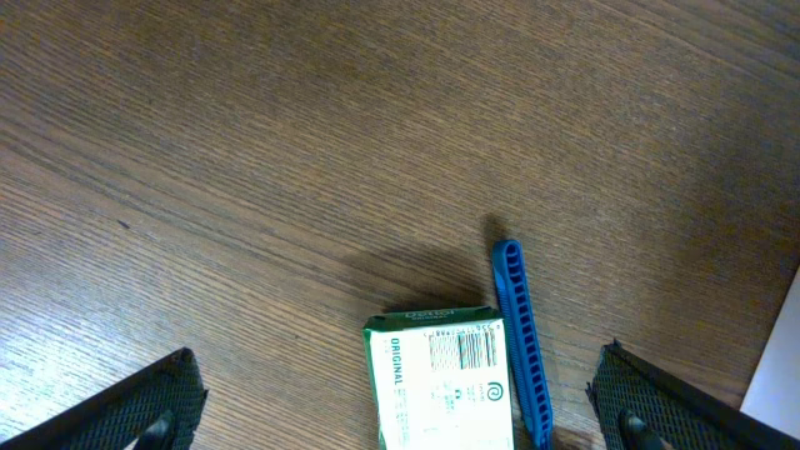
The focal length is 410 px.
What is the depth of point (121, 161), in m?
0.180
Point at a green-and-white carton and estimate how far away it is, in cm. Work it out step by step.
Position in the image: (438, 364)
Opposite edges: (373, 386), (507, 376)
Size in pixels = √((507 − 373)² + (386 − 376)²) = 134 px
Actual size ≈ 5.2 cm
Depth = focal length × actual size ÷ size in pixels = 410 × 5.2 ÷ 134 = 15.9 cm
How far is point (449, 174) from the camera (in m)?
0.181
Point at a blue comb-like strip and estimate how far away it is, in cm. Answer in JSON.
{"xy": [506, 251], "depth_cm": 17.5}
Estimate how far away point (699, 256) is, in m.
0.182
